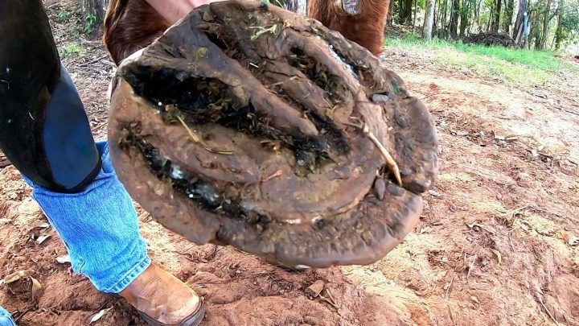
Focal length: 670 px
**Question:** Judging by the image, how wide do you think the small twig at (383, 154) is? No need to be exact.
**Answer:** around 3 mm

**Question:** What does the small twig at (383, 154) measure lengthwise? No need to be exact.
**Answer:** around 32 mm

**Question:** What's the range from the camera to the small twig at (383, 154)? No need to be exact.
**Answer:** around 300 mm

